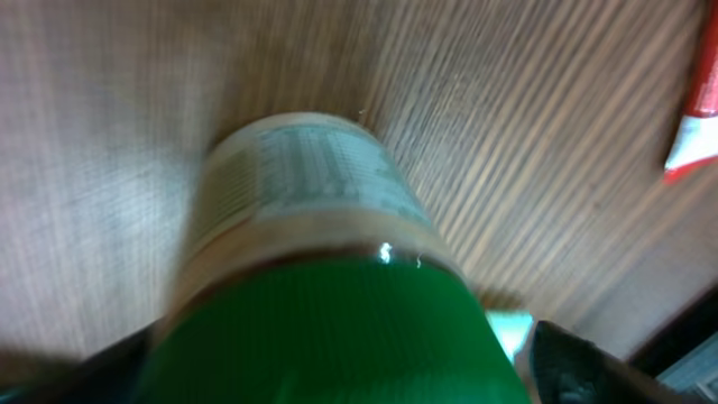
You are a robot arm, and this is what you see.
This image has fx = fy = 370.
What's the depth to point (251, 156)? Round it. 9 centimetres.
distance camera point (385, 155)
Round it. 11 centimetres.
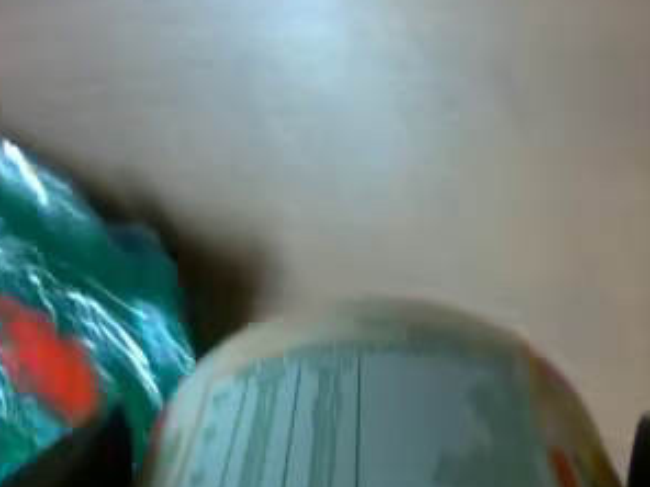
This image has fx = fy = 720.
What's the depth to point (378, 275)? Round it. 21 centimetres.
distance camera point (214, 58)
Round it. 22 centimetres.
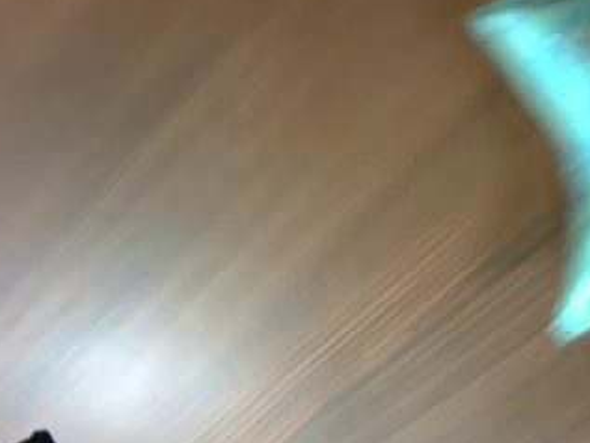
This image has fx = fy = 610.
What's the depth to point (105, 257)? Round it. 30 centimetres.
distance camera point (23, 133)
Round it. 29 centimetres.
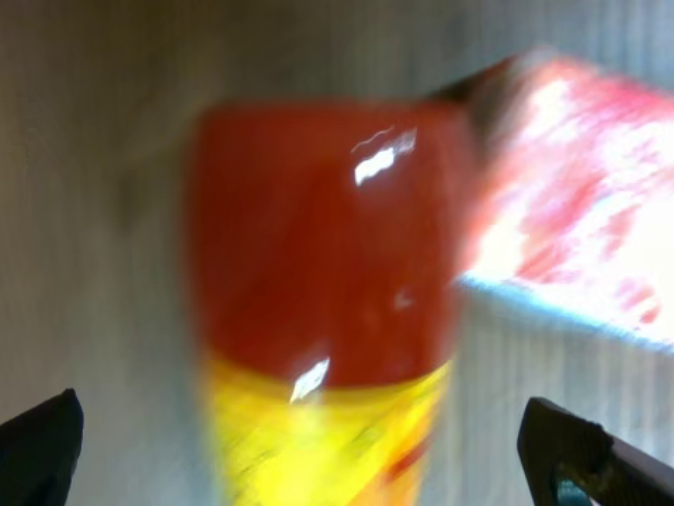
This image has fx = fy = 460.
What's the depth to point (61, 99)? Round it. 12 centimetres.
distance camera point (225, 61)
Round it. 13 centimetres.
